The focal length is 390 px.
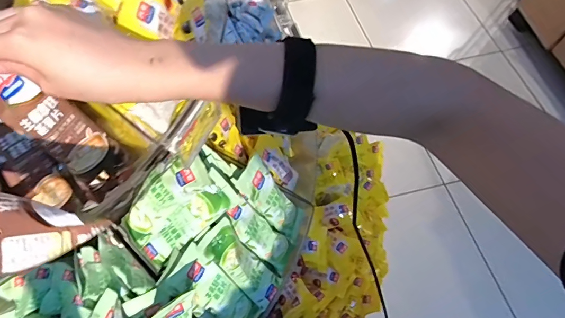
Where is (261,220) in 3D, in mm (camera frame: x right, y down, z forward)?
(-32, 90, 564)

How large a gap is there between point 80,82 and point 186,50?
0.245 feet

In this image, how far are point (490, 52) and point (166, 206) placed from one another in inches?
92.39

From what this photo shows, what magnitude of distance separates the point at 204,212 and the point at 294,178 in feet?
0.722

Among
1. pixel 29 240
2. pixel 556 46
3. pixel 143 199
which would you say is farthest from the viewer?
pixel 556 46

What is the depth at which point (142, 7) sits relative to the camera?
1.281ft

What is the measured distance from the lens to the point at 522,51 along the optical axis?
2.361 meters

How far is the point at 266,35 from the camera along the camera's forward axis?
0.823 metres

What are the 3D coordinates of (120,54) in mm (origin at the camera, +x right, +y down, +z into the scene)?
(-111, -71, 263)

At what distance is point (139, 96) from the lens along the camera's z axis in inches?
10.57

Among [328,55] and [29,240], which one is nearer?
[29,240]

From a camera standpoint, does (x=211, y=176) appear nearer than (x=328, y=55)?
No

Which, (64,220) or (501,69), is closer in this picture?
(64,220)

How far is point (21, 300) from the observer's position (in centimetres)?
37.8

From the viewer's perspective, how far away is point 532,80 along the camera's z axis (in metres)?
2.242

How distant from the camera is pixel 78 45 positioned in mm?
252

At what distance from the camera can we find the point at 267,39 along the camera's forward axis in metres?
0.813

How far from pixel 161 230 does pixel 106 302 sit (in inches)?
4.46

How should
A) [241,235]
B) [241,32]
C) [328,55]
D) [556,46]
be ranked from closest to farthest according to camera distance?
[328,55], [241,235], [241,32], [556,46]

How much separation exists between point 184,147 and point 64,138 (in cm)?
10.6

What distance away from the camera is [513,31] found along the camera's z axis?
2513mm

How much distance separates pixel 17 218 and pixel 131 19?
25.8 cm

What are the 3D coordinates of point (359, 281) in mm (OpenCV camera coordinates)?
(141, 229, 736)
